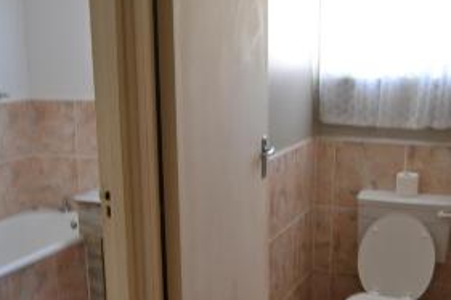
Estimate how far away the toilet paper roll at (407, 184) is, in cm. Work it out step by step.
Endpoints: (407, 170), (407, 196)
Actual span ≈ 11.9 cm
Span in pixels = 196 - 170 = 26 px
Focal length ≈ 660 px
Distance = focal length × actual span / span in pixels = 660 × 11.9 / 26 = 302.1 cm
